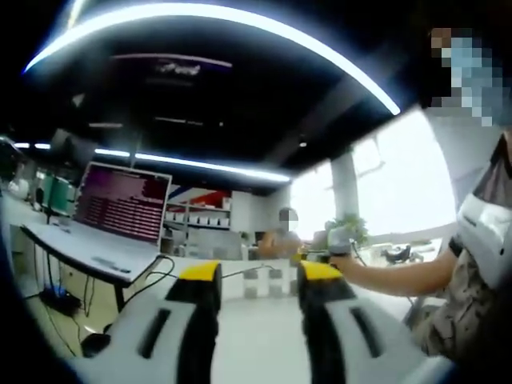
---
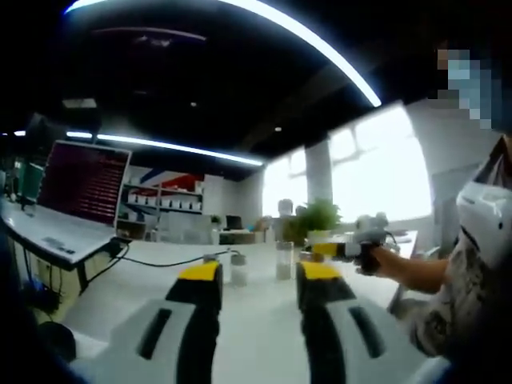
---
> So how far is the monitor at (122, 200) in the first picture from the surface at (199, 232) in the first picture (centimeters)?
approximately 125 centimetres
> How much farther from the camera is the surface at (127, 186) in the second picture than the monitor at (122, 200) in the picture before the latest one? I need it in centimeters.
366 centimetres
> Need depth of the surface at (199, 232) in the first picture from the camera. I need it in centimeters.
approximately 155 centimetres
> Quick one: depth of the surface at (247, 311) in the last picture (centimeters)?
approximately 27 centimetres
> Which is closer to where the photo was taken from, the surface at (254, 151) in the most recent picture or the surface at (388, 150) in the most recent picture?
the surface at (388, 150) in the most recent picture
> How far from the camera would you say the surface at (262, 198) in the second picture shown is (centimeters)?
approximately 493 centimetres
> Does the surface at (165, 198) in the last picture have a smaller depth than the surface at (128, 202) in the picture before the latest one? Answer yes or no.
no
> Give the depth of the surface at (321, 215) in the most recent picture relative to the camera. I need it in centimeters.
approximately 113 centimetres
